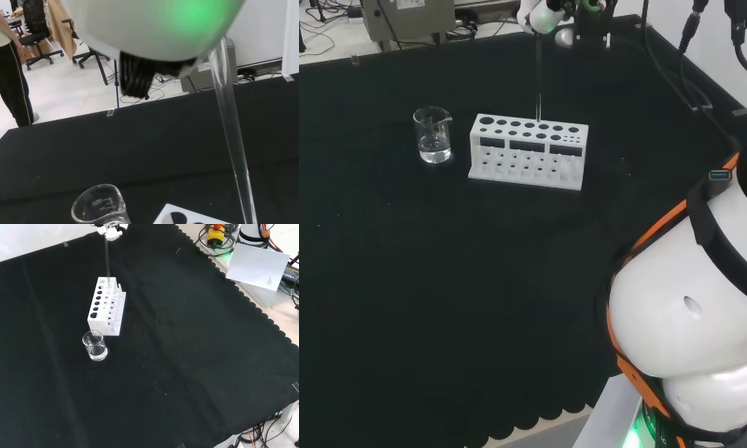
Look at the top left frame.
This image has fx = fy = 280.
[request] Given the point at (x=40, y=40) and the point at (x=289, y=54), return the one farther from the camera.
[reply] point at (x=40, y=40)
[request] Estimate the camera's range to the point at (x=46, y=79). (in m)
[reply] 4.08
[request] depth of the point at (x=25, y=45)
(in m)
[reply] 4.71
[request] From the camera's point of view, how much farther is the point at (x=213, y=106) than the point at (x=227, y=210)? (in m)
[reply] 0.29
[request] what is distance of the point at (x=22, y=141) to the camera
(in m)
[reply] 0.83
